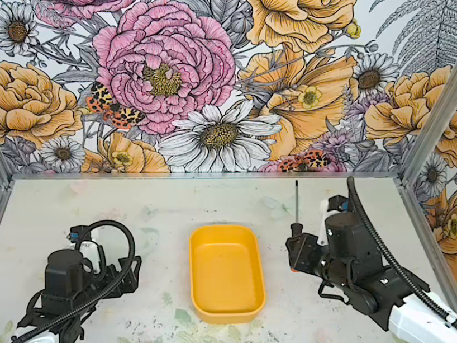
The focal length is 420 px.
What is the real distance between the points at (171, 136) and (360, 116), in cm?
50.8
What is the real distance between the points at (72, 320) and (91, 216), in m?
0.498
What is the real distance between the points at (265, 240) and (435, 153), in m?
0.526
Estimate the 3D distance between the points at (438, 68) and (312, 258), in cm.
65.0
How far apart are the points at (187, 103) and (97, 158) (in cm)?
32.1
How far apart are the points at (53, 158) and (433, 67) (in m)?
1.023
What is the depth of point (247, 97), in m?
1.085
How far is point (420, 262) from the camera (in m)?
1.063
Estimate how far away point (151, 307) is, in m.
0.974
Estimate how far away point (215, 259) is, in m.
1.064
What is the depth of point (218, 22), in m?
0.938
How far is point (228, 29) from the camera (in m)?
0.954
